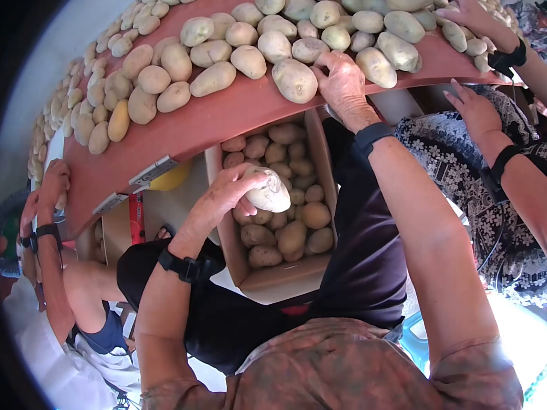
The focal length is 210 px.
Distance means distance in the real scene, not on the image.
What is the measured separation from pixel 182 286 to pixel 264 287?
241mm

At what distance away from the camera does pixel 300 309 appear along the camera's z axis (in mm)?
398

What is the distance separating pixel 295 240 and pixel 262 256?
0.098m

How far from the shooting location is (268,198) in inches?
12.84

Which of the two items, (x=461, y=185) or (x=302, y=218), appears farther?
(x=302, y=218)

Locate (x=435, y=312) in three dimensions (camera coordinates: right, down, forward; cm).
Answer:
(15.0, 10.5, 13.7)

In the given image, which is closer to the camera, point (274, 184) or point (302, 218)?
point (274, 184)

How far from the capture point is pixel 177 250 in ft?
0.859

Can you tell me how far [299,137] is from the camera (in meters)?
0.588

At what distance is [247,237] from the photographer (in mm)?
516

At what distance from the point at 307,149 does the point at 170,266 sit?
0.475 metres

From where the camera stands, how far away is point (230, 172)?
0.312 metres

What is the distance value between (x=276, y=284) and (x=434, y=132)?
0.487 meters

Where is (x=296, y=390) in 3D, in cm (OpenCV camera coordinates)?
(1.4, 20.8, 16.7)

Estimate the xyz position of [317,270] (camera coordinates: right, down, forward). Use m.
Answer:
(0.103, 0.156, 0.475)

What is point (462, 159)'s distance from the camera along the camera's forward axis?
27.1cm

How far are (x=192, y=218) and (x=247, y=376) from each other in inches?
8.90

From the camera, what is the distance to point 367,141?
0.809 feet

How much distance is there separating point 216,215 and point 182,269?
0.297ft

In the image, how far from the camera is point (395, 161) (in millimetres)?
218
